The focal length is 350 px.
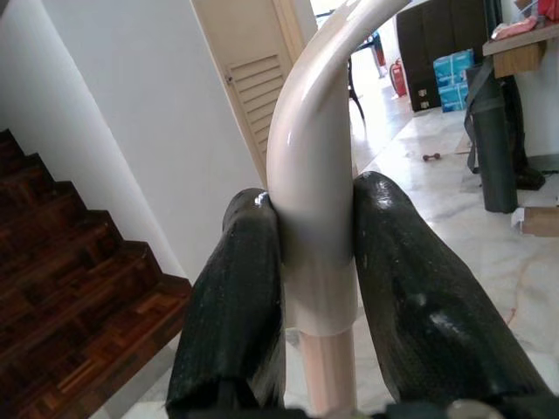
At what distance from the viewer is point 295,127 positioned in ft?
0.240

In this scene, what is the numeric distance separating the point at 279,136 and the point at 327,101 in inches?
0.51

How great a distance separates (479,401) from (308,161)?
0.221 ft

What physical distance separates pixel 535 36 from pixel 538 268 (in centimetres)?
68.8

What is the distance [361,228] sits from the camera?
0.265 feet

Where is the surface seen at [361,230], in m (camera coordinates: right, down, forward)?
(0.019, 0.006, 0.081)

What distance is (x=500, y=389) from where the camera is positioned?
80mm

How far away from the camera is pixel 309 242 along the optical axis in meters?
0.087

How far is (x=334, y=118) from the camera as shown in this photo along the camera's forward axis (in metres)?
0.073

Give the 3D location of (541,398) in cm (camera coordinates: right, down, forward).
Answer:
(6.3, 4.6, 8.5)

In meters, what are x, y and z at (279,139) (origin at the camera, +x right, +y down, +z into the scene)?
(0.000, -0.014, 0.077)

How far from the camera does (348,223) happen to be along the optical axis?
0.287ft

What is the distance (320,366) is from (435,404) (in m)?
0.037

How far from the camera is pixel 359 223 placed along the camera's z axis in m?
0.083

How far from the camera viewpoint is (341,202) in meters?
0.083

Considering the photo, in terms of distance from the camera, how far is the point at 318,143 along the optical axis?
74 mm
